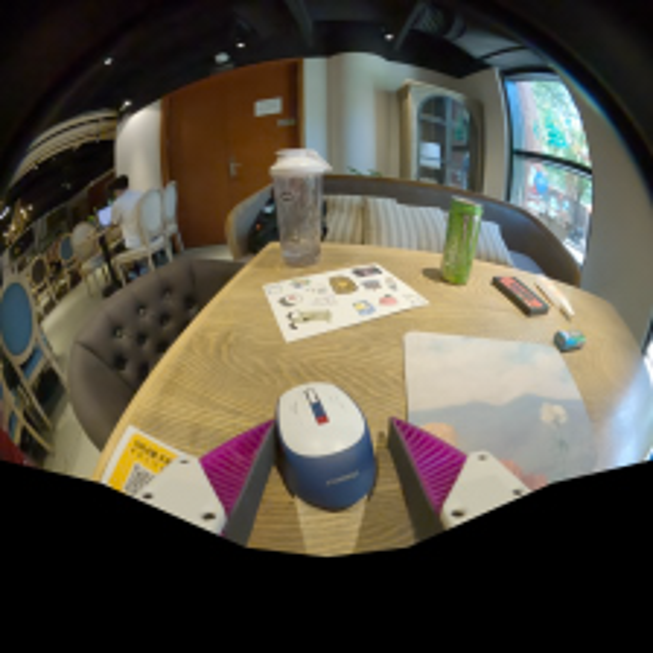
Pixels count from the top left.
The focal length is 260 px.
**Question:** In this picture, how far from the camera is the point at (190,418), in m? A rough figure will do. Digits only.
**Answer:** 0.21

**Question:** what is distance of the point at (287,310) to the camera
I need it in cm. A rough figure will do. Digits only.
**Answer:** 35

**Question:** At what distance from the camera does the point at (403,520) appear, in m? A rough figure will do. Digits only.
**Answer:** 0.13

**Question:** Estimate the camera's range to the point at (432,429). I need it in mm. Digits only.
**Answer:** 196

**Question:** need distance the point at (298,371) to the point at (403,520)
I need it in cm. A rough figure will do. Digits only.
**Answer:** 18

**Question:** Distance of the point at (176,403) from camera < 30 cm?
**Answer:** yes

